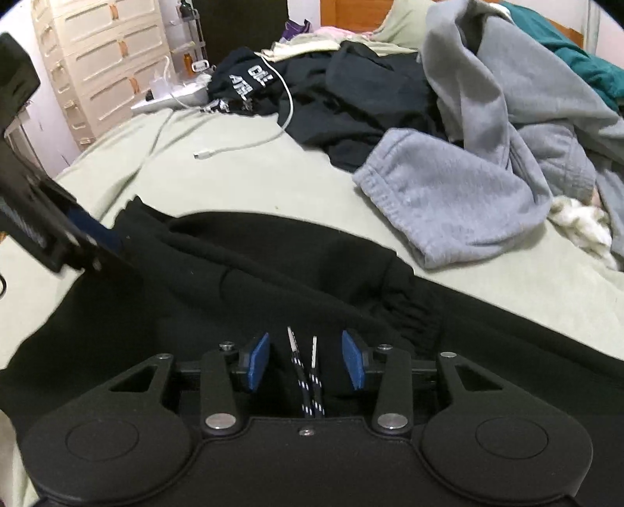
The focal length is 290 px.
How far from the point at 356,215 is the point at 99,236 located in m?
0.25

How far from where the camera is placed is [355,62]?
44.5cm

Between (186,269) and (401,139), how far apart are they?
0.821 ft

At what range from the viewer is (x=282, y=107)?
1.491 ft

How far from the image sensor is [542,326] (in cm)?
18.0

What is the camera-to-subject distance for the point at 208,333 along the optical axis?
149 millimetres

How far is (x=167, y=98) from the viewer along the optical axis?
54.2 centimetres

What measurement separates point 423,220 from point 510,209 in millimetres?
108

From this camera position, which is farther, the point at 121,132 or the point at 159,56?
the point at 159,56

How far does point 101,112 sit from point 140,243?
5.156ft

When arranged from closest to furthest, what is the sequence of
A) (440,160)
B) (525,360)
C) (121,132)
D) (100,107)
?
(525,360)
(440,160)
(121,132)
(100,107)

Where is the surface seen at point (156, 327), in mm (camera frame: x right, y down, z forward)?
(-91, 34, 153)

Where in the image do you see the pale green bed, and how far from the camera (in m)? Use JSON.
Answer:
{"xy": [234, 175], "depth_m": 0.352}

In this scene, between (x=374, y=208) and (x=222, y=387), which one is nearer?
(x=222, y=387)

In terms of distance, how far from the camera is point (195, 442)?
49mm

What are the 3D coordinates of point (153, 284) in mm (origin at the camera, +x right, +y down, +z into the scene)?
(-102, 10, 169)

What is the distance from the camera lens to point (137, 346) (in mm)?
146

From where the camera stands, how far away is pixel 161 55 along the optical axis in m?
1.28
